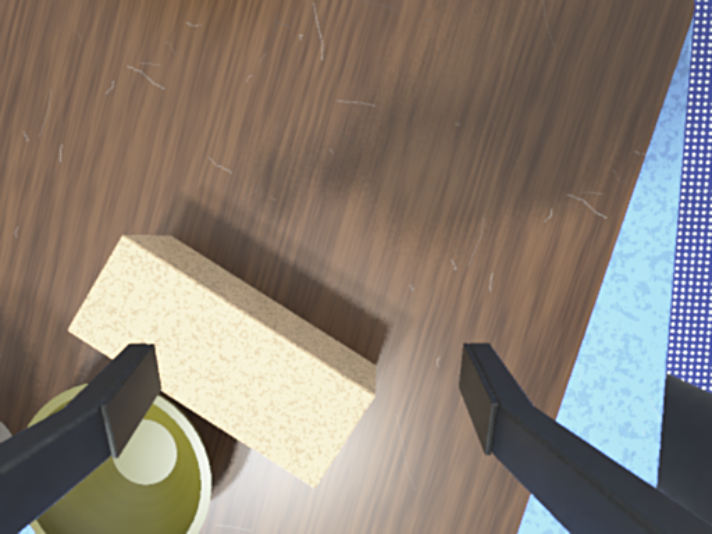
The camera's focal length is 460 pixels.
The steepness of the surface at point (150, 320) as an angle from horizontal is 0°.
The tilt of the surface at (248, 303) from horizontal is 90°.
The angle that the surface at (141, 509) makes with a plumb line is 48°.
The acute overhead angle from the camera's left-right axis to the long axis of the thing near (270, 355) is 32°.
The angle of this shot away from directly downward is 4°.
